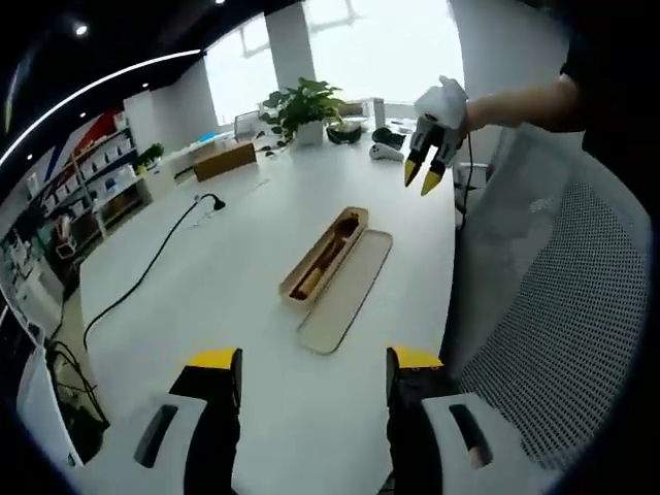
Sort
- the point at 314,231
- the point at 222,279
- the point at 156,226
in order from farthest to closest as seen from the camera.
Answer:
the point at 156,226, the point at 314,231, the point at 222,279

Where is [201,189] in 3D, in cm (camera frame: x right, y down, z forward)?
(-49.0, -24.5, 77.3)

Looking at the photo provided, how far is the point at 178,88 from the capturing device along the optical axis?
3401mm

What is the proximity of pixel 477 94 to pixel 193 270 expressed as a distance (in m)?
2.925

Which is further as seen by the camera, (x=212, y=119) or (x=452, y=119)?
(x=212, y=119)

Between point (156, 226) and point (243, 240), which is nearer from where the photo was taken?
point (243, 240)

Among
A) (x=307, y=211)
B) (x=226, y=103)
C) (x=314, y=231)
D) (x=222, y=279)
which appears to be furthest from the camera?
(x=226, y=103)

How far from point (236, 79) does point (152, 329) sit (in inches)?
166.63

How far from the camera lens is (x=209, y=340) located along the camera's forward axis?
0.259 meters

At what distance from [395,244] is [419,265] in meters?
0.061

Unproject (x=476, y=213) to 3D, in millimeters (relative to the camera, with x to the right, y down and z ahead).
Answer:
(282, -64, 318)

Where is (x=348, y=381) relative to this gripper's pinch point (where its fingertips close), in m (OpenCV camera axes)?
(0.031, 0.093, 0.081)

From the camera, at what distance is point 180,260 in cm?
41.3

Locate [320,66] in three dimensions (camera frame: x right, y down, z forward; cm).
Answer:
(-1.7, -235.2, 207.6)

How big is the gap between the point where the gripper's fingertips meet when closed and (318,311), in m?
0.160

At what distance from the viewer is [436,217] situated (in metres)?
0.411

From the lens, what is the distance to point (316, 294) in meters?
0.296

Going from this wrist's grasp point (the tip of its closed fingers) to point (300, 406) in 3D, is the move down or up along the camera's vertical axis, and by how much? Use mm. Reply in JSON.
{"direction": "down", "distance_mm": 116}

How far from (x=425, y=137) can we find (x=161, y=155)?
348.7cm

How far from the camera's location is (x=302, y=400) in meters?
0.192

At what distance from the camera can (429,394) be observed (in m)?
0.061

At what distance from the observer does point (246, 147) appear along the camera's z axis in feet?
2.924

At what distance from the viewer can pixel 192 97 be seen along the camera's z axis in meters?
3.452

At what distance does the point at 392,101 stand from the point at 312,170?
6.939ft

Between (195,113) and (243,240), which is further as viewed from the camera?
(195,113)

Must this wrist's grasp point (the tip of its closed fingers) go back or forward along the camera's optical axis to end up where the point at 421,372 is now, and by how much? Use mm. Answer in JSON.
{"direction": "back", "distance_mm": 48}

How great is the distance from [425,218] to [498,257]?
0.205m
